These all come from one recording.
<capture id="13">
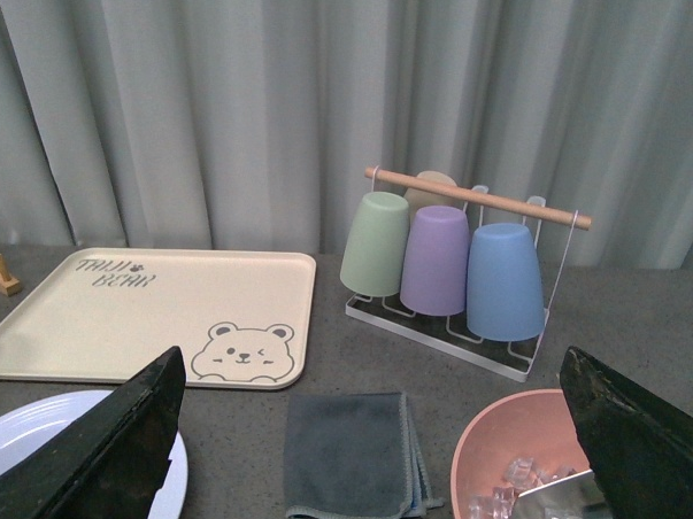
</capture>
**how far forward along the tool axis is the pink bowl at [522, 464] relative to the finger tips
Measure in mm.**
160 mm

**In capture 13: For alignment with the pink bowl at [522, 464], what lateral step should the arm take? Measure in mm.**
151 mm right

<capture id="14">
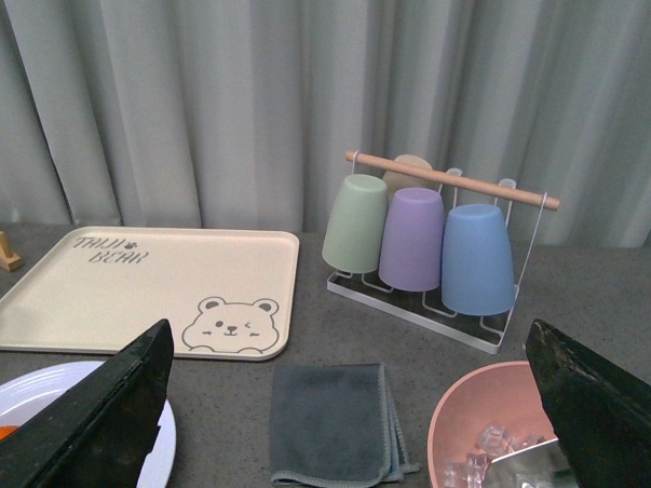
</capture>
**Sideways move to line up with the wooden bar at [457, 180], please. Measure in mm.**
168 mm right

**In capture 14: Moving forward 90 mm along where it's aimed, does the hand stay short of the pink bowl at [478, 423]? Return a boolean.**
true

